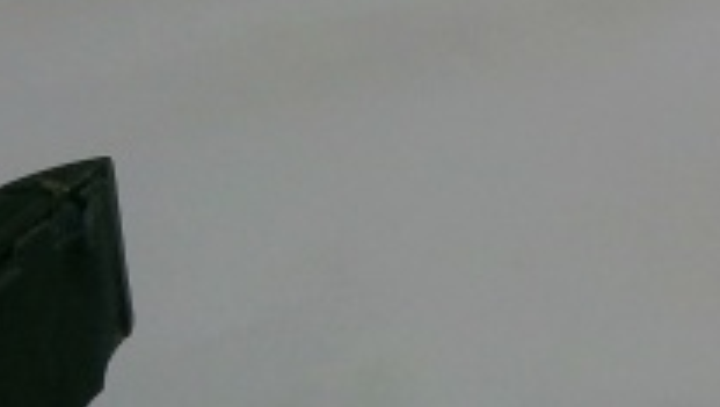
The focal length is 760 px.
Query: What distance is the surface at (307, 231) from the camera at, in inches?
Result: 10.0
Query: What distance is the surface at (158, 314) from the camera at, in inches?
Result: 8.9
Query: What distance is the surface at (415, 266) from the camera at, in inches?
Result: 9.4
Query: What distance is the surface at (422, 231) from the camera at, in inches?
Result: 10.0
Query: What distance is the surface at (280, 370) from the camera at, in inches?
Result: 8.3
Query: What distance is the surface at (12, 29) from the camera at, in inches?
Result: 14.1
